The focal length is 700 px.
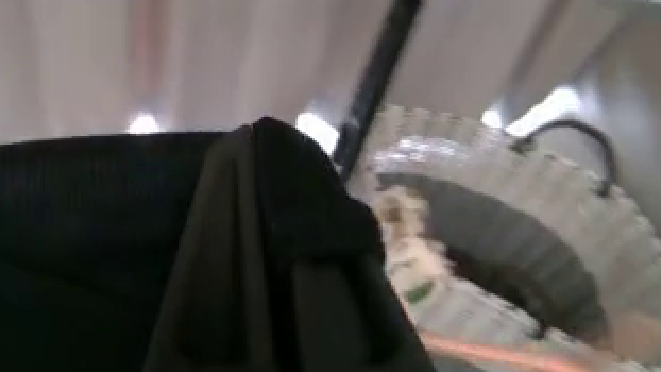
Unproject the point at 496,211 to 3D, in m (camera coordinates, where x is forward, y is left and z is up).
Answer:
(1.244, -0.271, -0.042)

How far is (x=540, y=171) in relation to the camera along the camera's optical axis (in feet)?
3.742

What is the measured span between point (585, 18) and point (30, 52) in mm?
1140

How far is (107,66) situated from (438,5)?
0.617 metres

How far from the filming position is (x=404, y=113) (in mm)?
1110

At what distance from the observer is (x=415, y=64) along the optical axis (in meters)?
1.435

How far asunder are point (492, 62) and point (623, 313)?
2.024 feet

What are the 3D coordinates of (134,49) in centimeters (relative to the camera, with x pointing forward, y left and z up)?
(117.9, 34.5, 24.1)

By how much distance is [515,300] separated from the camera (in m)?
1.314

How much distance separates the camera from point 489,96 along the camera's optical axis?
1651mm

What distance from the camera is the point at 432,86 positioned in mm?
1526

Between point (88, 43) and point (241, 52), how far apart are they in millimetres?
279

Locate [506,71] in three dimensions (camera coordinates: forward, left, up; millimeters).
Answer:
(1586, -370, 250)

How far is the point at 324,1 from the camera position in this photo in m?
1.207

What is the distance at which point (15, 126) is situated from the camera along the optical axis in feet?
3.984

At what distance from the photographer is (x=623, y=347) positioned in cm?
109.8

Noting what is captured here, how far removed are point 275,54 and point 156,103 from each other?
25.1 centimetres
